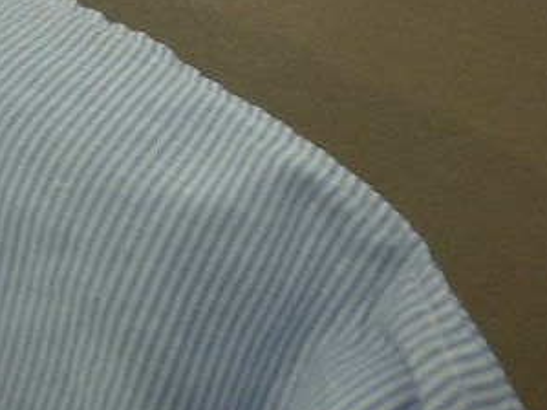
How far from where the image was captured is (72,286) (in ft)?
0.528

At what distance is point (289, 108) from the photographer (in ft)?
0.632

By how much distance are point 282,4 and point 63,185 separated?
2.85 inches

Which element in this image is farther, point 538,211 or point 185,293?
point 538,211

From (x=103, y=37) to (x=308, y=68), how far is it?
0.048 m

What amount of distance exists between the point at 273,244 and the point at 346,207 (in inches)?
0.58

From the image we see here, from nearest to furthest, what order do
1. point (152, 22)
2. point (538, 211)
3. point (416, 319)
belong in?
1. point (416, 319)
2. point (538, 211)
3. point (152, 22)

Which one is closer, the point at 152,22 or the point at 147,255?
the point at 147,255

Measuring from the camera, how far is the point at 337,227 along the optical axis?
155mm

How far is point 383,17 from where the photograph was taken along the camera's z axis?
195 millimetres

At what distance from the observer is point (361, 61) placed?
19.3cm

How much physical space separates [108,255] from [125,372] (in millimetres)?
22

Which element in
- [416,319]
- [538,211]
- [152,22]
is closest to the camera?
[416,319]

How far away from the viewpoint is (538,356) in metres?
0.173

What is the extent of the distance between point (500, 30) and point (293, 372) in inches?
3.53

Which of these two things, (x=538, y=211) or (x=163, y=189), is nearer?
(x=163, y=189)

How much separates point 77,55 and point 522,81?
9.5 centimetres

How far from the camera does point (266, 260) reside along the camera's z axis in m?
0.155

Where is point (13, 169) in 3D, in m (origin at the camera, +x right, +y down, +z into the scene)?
(-0.051, -0.007, 0.164)

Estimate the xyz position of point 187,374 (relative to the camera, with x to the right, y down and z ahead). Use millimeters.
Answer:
(-16, 31, 156)

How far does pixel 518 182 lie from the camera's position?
18.1 centimetres

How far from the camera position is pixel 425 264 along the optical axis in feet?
0.501

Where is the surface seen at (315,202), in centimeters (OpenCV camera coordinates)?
(0.8, -0.1, 15.5)
